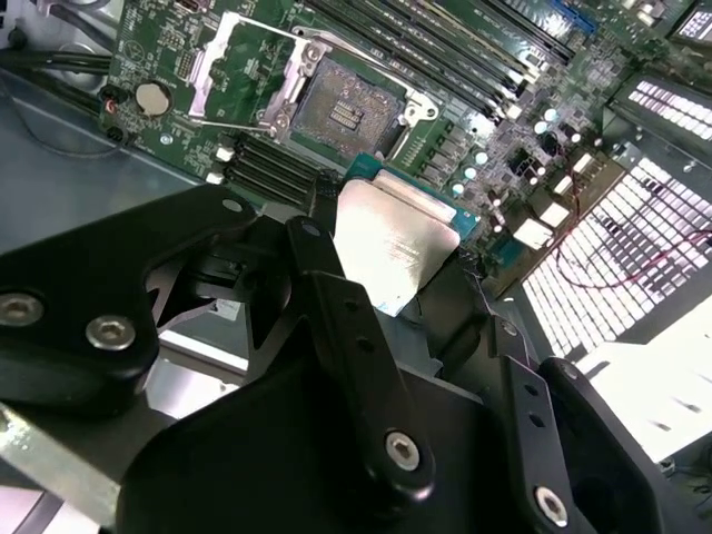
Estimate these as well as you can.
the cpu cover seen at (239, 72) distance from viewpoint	27 cm
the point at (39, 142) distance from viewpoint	26 cm
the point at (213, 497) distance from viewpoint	5 cm
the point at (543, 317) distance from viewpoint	28 cm
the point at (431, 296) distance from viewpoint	15 cm
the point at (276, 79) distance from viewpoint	28 cm
